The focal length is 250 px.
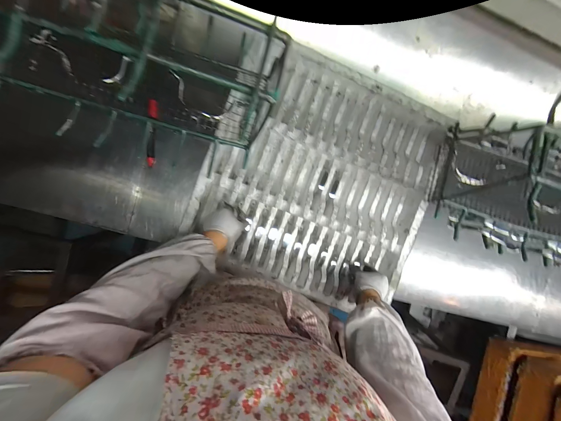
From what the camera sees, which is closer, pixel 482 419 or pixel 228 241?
pixel 228 241

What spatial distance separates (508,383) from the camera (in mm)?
695

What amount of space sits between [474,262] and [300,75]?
2.346ft

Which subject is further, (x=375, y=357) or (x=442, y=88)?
(x=442, y=88)

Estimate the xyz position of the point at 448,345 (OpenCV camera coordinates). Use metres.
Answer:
(0.760, 0.609, 1.134)

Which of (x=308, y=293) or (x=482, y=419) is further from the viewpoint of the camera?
(x=482, y=419)

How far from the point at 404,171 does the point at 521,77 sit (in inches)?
21.42

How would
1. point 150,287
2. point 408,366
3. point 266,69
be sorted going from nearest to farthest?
point 150,287
point 408,366
point 266,69

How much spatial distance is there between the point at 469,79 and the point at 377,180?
1.402ft

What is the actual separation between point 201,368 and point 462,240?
0.777 m

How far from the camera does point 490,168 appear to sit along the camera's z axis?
1.439ft

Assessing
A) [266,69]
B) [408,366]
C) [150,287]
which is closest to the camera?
[150,287]

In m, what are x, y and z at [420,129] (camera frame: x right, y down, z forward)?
(0.357, -0.207, 0.642)

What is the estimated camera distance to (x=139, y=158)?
61.1 cm

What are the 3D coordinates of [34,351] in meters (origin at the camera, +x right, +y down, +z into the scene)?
(-0.233, 0.134, 0.238)

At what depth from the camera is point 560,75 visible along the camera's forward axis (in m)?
0.733

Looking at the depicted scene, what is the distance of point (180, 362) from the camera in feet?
0.613

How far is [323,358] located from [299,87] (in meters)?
0.592

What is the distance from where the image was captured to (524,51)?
734mm

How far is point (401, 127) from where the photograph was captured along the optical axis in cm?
64.3

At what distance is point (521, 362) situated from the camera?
67.3 cm

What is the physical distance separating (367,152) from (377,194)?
11.1cm

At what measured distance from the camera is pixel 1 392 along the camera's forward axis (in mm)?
185
